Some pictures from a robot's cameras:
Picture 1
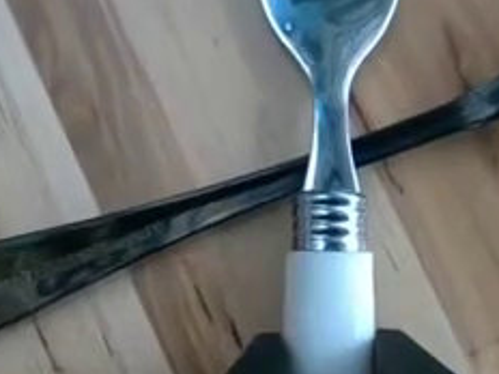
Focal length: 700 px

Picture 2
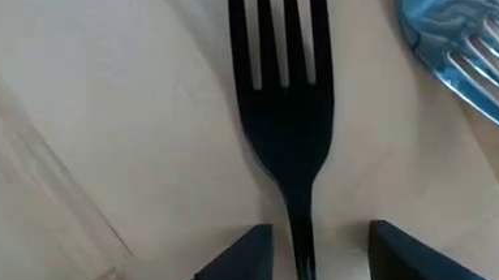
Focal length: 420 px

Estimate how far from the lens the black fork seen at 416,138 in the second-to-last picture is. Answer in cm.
10.5
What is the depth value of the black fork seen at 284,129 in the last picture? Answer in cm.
10.6
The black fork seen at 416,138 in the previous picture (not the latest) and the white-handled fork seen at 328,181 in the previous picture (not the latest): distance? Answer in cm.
1.5
